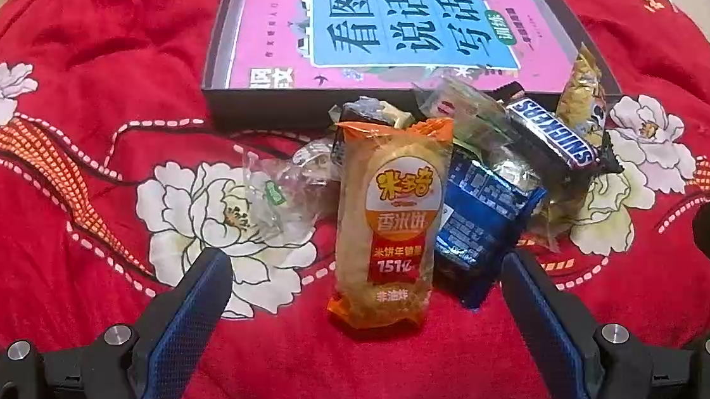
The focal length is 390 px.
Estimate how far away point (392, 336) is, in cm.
17.5
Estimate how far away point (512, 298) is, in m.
0.10
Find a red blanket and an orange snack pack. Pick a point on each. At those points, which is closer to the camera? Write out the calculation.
Red blanket: pixel (77, 172), depth ≈ 19.7 cm
Orange snack pack: pixel (394, 169), depth ≈ 15.9 cm
Comparison: 15.9 < 19.7
Answer: orange snack pack
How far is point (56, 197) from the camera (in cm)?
18.0
